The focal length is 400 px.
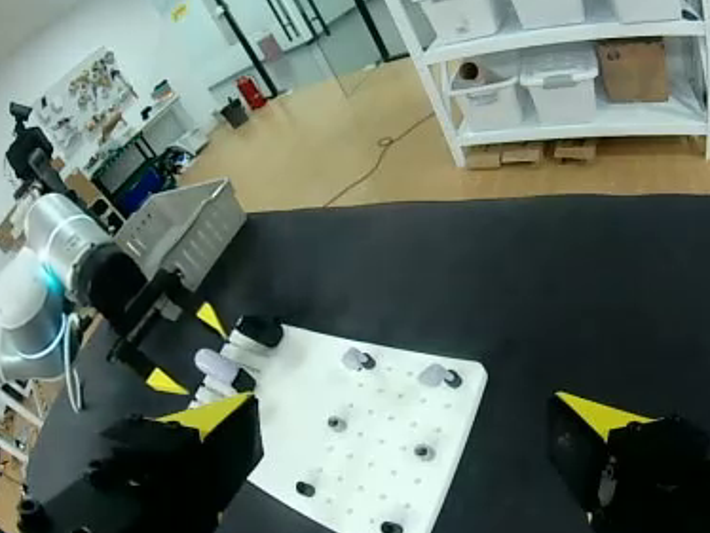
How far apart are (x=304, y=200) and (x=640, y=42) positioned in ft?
6.156

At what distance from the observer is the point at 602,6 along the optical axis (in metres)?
1.017

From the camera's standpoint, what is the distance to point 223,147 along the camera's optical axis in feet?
13.045

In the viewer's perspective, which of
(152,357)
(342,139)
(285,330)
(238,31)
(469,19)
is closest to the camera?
(285,330)

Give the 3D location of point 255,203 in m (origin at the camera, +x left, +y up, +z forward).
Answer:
(0.667, 0.408, 2.591)

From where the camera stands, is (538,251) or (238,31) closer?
(538,251)

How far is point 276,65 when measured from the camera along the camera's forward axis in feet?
13.245

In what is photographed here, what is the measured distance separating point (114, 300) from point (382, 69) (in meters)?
3.494

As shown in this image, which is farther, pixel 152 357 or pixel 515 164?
pixel 515 164

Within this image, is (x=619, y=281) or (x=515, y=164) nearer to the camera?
(x=619, y=281)

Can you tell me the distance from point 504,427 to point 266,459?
7.97 inches

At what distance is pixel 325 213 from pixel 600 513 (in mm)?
515

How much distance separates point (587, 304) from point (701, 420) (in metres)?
0.131

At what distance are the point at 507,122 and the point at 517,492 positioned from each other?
1.583m

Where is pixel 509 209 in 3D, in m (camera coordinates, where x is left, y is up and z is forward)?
(-0.156, 0.059, 0.385)

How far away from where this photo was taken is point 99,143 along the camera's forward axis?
140.64 inches

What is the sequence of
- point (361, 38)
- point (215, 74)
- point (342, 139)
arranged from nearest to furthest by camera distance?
1. point (342, 139)
2. point (361, 38)
3. point (215, 74)

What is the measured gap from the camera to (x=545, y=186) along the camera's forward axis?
4.734ft

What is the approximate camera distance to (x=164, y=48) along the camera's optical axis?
4000 millimetres

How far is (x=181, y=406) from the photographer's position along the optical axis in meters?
0.429

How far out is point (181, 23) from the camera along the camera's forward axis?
3.903 m

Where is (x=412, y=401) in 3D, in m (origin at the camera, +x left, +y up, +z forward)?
(-0.042, -0.103, 0.294)

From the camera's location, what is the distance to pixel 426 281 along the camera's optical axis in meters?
0.378
